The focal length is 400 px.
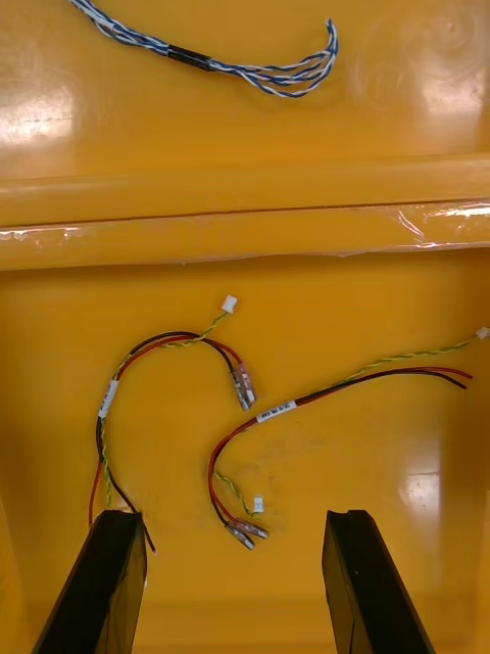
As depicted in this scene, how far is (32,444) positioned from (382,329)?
0.212 meters

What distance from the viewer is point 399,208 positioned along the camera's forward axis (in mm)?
139

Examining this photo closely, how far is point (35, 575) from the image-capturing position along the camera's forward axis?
26.3 centimetres

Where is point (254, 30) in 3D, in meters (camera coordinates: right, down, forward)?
(0.008, -0.134, 0.179)

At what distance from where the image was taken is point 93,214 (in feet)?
0.463

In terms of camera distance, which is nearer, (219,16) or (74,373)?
(219,16)

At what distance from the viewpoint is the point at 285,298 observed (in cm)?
21.2

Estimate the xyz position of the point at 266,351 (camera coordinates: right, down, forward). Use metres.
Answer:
(0.017, 0.013, 0.220)

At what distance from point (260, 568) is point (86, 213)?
0.782 feet

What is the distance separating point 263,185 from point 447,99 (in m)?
0.117

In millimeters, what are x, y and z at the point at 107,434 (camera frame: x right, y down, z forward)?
(-75, 63, 234)

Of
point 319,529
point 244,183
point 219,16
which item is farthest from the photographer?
point 319,529

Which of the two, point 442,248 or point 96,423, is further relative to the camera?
point 96,423

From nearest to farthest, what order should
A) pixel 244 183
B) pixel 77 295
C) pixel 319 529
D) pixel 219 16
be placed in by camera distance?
pixel 244 183 → pixel 219 16 → pixel 77 295 → pixel 319 529

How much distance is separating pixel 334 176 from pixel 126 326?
0.132 meters

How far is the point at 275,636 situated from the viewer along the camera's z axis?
0.273 metres

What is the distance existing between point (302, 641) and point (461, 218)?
0.948 ft

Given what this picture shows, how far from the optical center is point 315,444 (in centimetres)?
23.4

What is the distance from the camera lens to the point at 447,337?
8.56 inches

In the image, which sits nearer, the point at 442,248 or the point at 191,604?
the point at 442,248

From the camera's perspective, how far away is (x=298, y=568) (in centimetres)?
25.8

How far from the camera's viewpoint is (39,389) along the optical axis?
0.227 m

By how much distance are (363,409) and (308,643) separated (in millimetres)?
178
